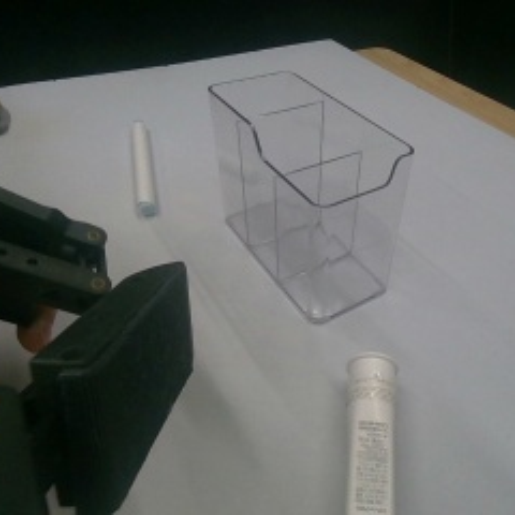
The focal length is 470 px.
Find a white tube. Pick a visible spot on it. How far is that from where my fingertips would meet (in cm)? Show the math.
Where the fingertips would meet: pixel (356, 284), depth ≈ 11.2 cm
White tube: pixel (365, 428), depth ≈ 20.8 cm
Ahead = object depth − fingertip depth = 20.8 − 11.2 = 9.6 cm
Right of the fingertips ≈ 1.2 cm
Down from the fingertips ≈ 7.0 cm
Straight-line distance = √(ahead² + right² + down²) = √(9.6² + 1.2² + 7.0²) = 11.9 cm
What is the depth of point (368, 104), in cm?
52.8
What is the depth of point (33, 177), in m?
0.385
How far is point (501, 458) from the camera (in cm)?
22.3
